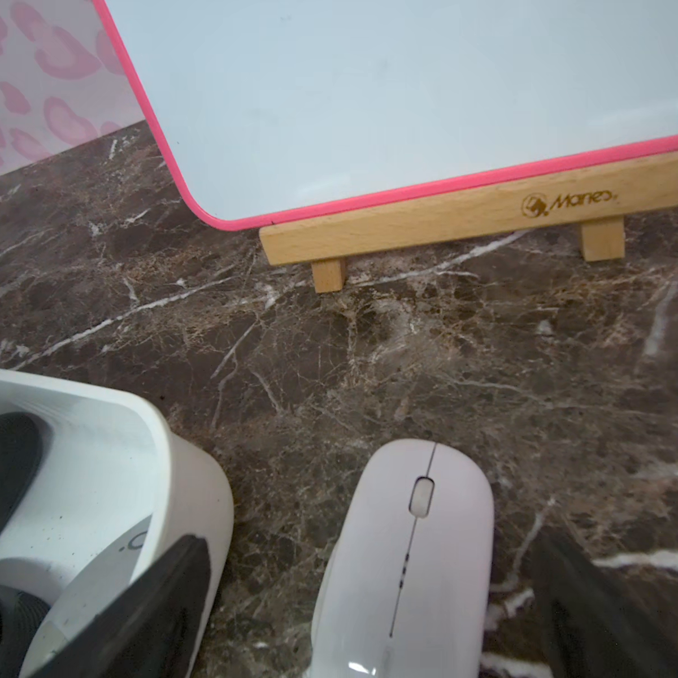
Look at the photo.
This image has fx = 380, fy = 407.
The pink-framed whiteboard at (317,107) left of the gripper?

Yes.

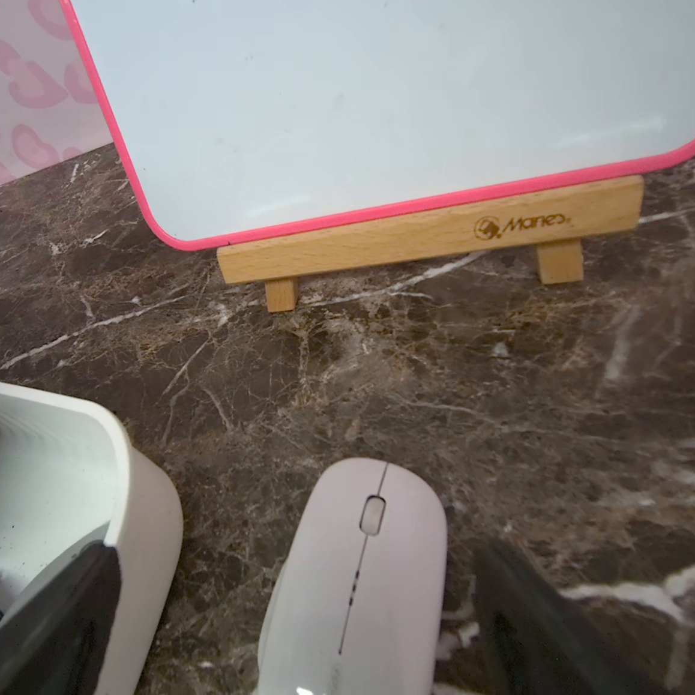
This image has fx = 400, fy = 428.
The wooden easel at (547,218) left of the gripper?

No.

